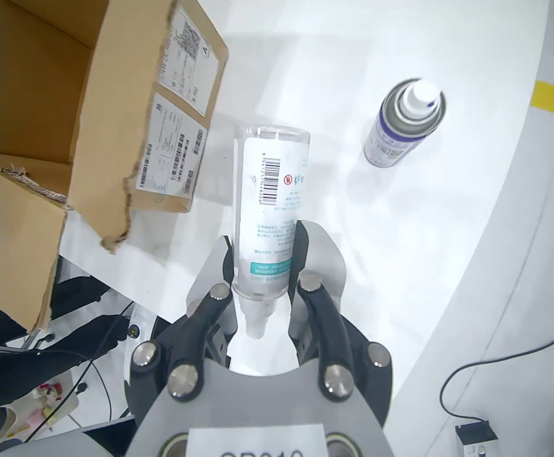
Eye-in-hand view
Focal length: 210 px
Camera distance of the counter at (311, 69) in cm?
25 centimeters
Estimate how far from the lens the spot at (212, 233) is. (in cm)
31 centimeters
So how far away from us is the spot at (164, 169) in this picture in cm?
25 centimeters
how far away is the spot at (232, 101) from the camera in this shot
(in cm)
28 centimeters
